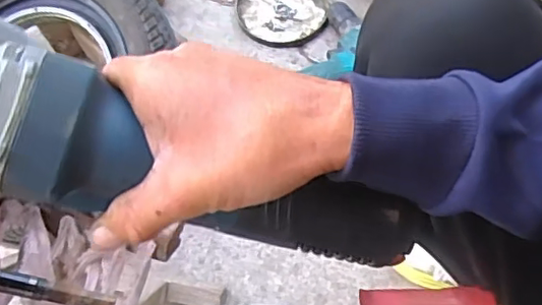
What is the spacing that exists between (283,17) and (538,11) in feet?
2.068

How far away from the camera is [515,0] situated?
340mm

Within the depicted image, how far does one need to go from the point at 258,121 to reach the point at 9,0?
0.642m

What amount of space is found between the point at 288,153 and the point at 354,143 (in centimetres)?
2.9

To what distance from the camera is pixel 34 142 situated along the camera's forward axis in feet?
0.884

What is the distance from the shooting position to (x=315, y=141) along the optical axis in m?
0.261

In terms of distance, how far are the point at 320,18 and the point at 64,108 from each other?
2.325 feet

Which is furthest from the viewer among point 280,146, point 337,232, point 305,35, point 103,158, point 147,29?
point 305,35

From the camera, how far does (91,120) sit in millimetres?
291

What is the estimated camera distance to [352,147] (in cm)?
26.0

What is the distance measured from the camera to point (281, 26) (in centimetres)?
93.7

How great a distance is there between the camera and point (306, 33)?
0.927m

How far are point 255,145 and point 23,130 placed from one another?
98mm

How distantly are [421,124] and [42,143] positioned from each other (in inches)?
6.47

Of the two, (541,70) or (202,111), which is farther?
(541,70)

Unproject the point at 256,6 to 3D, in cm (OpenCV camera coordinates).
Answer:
(-2.2, -23.3, 95.8)

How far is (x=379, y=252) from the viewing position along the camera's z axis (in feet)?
1.103

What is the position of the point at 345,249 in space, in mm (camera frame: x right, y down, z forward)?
(41, 54, 335)

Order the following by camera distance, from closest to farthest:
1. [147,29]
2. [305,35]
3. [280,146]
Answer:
[280,146] → [147,29] → [305,35]

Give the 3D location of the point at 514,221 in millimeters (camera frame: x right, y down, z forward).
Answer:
(117, 33, 284)

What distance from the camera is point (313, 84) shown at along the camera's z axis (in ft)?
0.894

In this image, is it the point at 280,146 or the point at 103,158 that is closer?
the point at 280,146

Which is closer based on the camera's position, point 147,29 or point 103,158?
point 103,158
